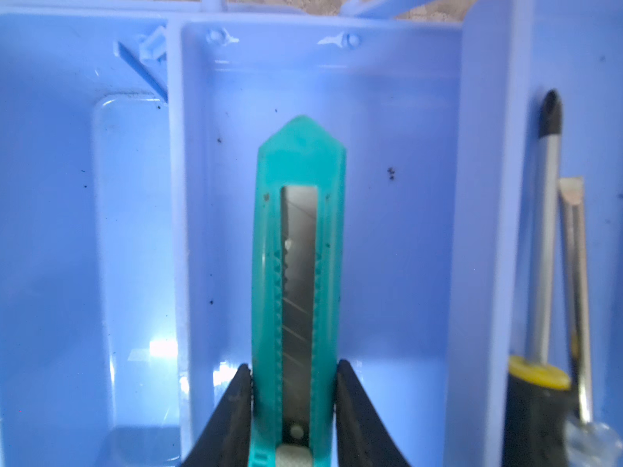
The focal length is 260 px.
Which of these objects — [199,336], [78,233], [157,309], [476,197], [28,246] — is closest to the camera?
[476,197]

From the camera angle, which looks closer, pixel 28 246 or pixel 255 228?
pixel 255 228

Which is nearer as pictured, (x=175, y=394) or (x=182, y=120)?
(x=182, y=120)

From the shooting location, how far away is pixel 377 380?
121 millimetres

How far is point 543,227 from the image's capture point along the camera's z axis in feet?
0.265

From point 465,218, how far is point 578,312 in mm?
43

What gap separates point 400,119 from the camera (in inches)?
4.31

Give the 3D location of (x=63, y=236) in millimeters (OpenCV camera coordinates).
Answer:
(-142, 1, 137)

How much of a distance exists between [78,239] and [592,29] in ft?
0.791

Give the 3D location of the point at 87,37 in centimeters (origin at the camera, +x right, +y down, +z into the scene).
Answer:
(-9.9, -8.1, 10.5)

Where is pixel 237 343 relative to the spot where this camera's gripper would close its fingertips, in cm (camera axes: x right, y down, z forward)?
(-2.2, -0.4, 1.7)

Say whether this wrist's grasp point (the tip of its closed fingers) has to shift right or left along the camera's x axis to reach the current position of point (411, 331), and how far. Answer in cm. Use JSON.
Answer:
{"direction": "right", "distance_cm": 5.3}

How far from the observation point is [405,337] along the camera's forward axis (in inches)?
4.72

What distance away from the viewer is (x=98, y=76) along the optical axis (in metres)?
0.136

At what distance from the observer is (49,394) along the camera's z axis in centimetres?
12.8

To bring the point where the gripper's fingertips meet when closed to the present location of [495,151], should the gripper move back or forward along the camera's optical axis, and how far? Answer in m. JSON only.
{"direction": "back", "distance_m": 0.029}

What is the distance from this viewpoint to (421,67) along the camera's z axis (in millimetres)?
107

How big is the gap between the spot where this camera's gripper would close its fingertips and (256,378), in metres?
0.014

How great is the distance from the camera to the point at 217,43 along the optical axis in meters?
0.087

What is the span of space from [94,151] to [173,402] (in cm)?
17.3

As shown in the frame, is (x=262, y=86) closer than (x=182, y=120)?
No

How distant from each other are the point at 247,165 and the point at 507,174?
84 millimetres

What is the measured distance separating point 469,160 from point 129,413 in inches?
9.78

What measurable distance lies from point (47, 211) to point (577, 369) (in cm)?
22.7

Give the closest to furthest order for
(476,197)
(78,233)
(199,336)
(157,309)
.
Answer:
(476,197), (199,336), (78,233), (157,309)

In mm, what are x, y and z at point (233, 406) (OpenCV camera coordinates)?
(-22, 45, 71)

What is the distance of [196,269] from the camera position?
9.0 cm
